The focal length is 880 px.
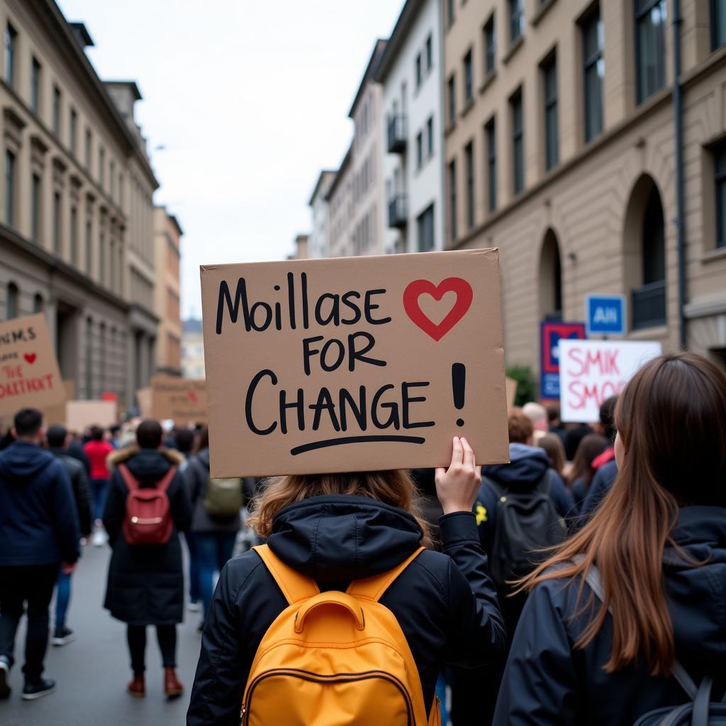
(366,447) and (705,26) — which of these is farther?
(705,26)

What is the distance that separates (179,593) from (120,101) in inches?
1973

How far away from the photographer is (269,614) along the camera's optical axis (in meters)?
2.16

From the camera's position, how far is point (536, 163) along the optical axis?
21.8m

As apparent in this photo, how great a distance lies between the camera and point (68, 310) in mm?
35562

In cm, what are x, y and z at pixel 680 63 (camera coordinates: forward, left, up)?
(1471, -533, 503)

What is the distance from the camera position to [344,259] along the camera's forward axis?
247 cm

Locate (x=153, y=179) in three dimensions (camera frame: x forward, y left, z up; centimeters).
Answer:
(5684, 1359, 1189)

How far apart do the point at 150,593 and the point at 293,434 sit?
3.97 metres

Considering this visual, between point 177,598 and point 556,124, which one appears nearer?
point 177,598

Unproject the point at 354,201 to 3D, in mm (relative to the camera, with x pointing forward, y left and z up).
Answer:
(55562, 562, 10225)

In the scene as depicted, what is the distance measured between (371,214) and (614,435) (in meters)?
47.0

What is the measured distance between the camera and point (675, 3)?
14422 mm

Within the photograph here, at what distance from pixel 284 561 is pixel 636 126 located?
634 inches

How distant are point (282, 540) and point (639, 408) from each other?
911 millimetres

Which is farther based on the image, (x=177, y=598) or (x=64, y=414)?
(x=64, y=414)

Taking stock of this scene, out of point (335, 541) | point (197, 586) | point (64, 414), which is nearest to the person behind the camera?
point (335, 541)

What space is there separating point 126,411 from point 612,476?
43806mm

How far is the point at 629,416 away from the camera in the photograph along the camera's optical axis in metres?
1.89

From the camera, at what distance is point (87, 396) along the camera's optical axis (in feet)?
128

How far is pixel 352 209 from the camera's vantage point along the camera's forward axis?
185 feet

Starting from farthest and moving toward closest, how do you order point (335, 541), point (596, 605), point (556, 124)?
point (556, 124)
point (335, 541)
point (596, 605)

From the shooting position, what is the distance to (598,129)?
18719mm
